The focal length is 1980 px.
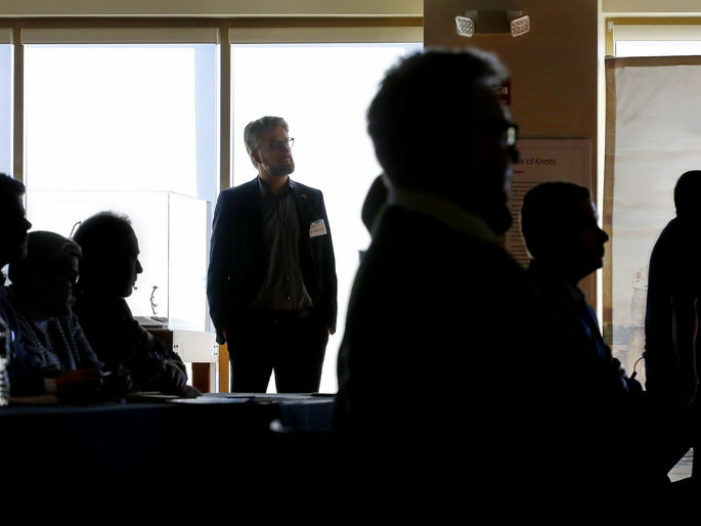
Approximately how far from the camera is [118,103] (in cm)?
1219

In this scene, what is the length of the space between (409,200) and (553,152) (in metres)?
8.29

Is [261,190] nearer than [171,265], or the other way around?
[261,190]

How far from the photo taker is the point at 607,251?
11401mm

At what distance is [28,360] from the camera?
5.71 m

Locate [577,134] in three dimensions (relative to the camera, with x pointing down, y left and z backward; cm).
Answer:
(-70, -123, -1075)

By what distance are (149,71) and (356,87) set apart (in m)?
1.28

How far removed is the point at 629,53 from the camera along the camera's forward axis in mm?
11917

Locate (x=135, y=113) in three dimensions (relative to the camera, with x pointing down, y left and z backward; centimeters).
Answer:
(-92, 132, -1214)

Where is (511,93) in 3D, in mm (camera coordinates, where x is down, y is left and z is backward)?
(-915, -868, -10693)

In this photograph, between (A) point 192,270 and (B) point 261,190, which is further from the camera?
(A) point 192,270

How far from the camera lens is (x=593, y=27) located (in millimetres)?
10696

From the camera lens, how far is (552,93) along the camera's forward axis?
10.7 m

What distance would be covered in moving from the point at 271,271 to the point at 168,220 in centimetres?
240

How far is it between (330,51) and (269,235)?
3.20 metres

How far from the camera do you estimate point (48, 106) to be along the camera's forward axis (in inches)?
482

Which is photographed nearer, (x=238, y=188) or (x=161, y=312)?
(x=238, y=188)

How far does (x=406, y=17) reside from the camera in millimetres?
11916

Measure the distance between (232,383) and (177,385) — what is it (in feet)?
8.59

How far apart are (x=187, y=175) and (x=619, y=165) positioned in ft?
8.66

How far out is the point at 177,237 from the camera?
11.5 m
